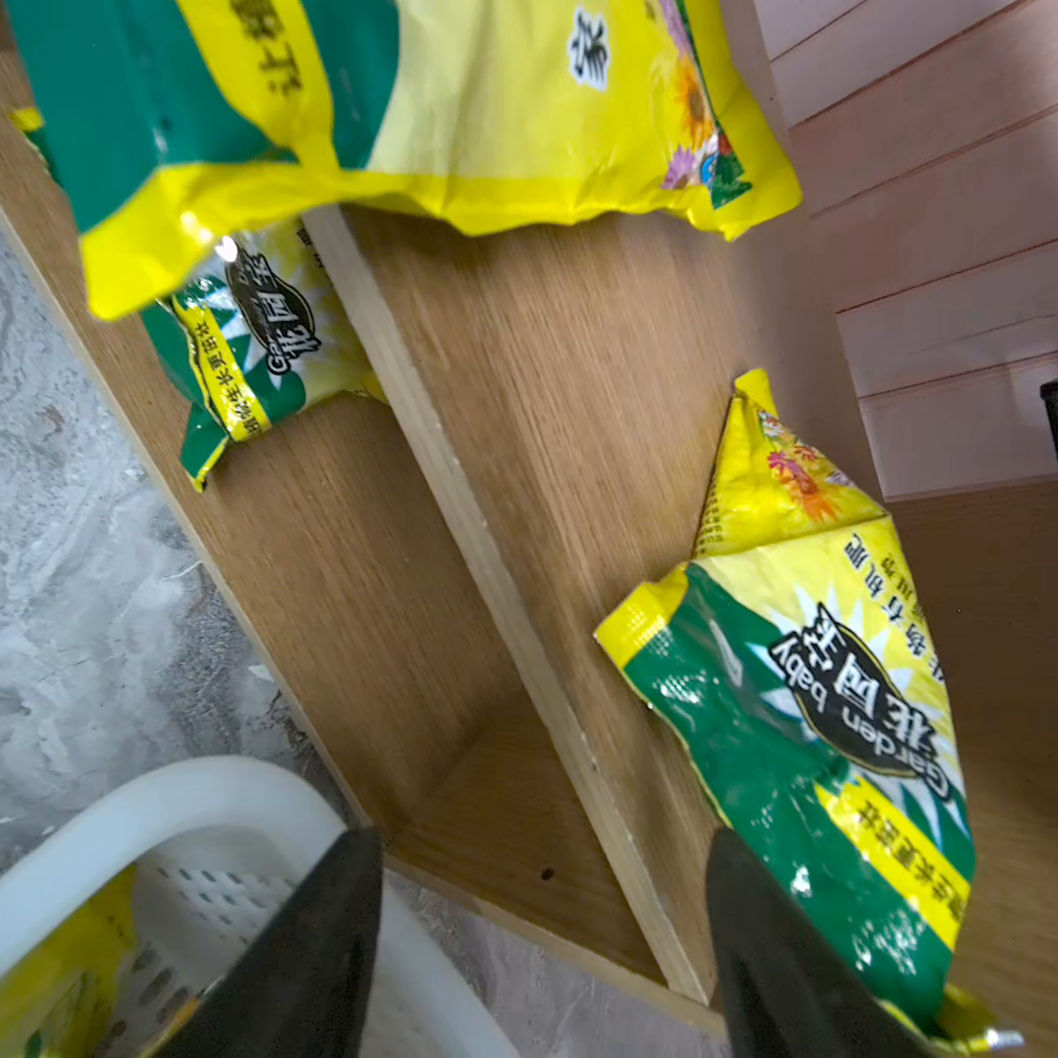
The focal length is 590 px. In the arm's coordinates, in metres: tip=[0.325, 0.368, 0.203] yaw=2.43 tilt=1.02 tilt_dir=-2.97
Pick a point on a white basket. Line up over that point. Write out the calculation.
White basket: pixel (222, 828)
Going straight down, the gripper lands at: (313, 794)
Error right in the image ≈ -0.020 m
Error up in the image ≈ -0.005 m
Image right, in the arm's axes = (cos(yaw), sin(yaw)) = (cos(2.43), sin(2.43)) = (-0.757, 0.653)
Image up, in the arm's axes = (-sin(yaw), cos(yaw)) = (-0.653, -0.757)
Move = error right × image right + error up × image up = -0.020 × (-0.757, 0.653) + (-0.005) × (-0.653, -0.757) = (0.018, -0.009) m
New position = tip + move = (0.325, 0.368) + (0.018, -0.009) = (0.343, 0.359) m
Length of the move = √(0.018² + (-0.009)²) = 0.02012 m
Already lined up (within 0.02 m)? 0.02012 ≥ 0.02, so no
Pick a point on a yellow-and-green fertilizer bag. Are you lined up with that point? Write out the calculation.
Yellow-and-green fertilizer bag: pixel (775, 648)
Going straight down, the gripper lands at: (313, 794)
Error right in the image ≈ 0.061 m
Error up in the image ≈ 0.034 m
Image right, in the arm's axes = (cos(yaw), sin(yaw)) = (cos(2.43), sin(2.43)) = (-0.757, 0.653)
Image up, in the arm's axes = (-sin(yaw), cos(yaw)) = (-0.653, -0.757)
Move = error right × image right + error up × image up = 0.061 × (-0.757, 0.653) + 0.034 × (-0.653, -0.757) = (-0.068, 0.014) m
New position = tip + move = (0.325, 0.368) + (-0.068, 0.014) = (0.257, 0.382) m
Length of the move = √((-0.068)² + 0.014²) = 0.069 m
Lined up (within 0.02 m)? 0.069 ≥ 0.02, so no
